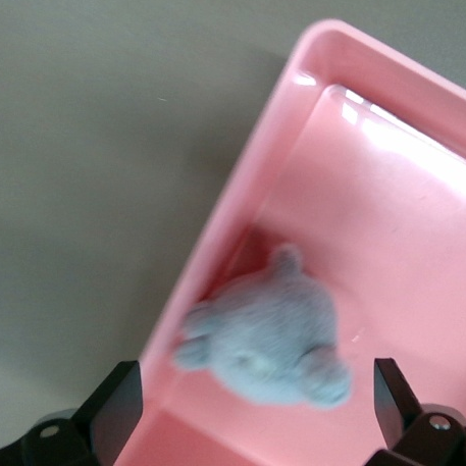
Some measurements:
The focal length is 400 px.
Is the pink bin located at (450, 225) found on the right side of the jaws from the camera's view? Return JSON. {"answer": true}
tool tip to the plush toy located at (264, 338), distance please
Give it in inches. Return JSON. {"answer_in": 2.6}
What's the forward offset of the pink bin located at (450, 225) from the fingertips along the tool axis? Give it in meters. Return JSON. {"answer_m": 0.107}
